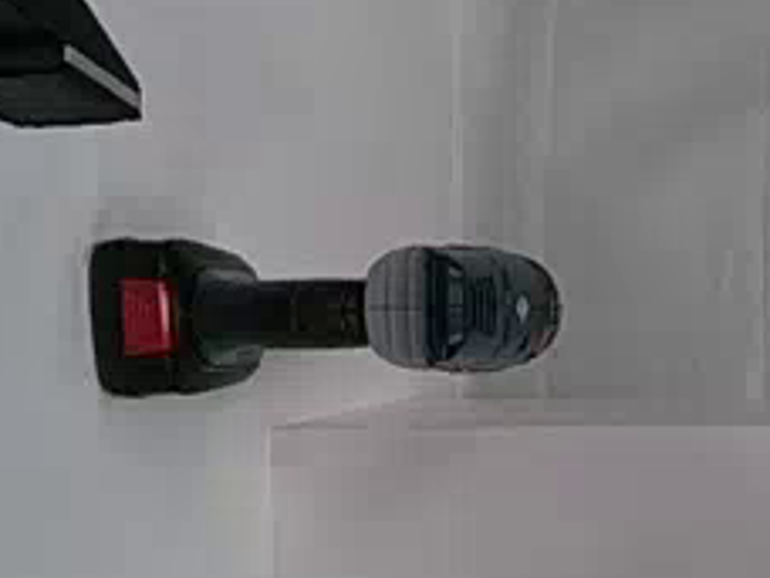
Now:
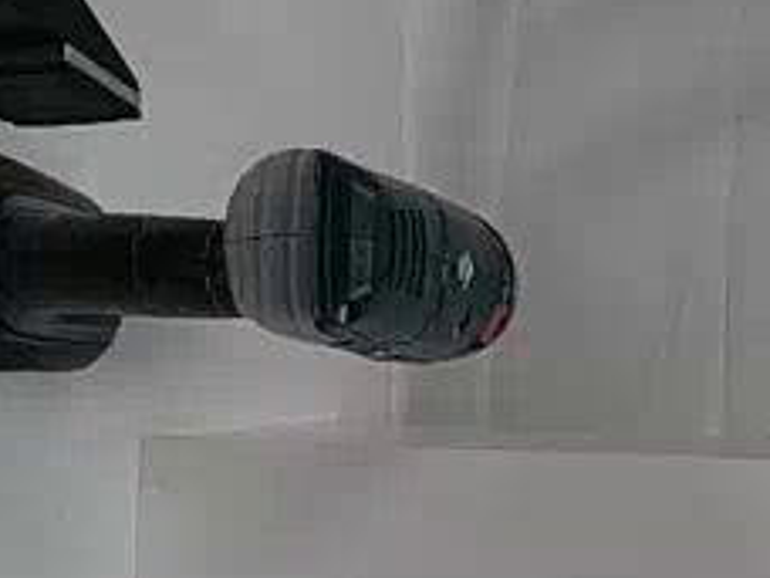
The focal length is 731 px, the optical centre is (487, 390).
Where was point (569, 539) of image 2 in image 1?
[611, 495]
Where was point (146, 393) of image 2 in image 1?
[272, 393]
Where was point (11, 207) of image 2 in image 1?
[206, 279]
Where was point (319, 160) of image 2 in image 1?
[426, 255]
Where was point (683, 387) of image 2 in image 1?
[724, 353]
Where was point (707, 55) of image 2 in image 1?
[737, 35]
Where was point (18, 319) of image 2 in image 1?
[215, 356]
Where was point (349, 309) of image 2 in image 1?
[448, 350]
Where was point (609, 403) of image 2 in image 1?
[655, 372]
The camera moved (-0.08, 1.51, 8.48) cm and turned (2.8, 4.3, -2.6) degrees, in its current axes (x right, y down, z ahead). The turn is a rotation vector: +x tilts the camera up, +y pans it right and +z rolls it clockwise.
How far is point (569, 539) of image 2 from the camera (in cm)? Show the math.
Match in image 1: (611, 495)
Lens distortion: small
With the camera's turn undone = (611, 495) rotated by (-2.8, -4.3, 2.6) degrees = (550, 535)
Parallax in x = 550 − 569 = -19 px
Pixels from centre = 550 − 487 = 63 px
Depth = (focal length × move right − pixels from centre × move ahead) / parallax = (731 × (-0.08) − 63 × 8.48) / (-19) = (-58.48 − 534.24) / (-19) = -592.72 / (-19) = 31.2 cm
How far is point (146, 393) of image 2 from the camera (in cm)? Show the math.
Match in image 1: (272, 393)
Lens distortion: small
With the camera's turn undone = (272, 393) rotated by (-2.8, -4.3, 2.6) degrees = (210, 418)
Parallax in x = 210 − 146 = 64 px
Pixels from centre = 210 − 487 = -277 px
Depth = (focal length × move right − pixels from centre × move ahead) / parallax = (731 × (-0.08) − (-277) × 8.48) / 64 = (-58.48 − (-2348.96)) / 64 = 2290.48 / 64 = 35.8 cm
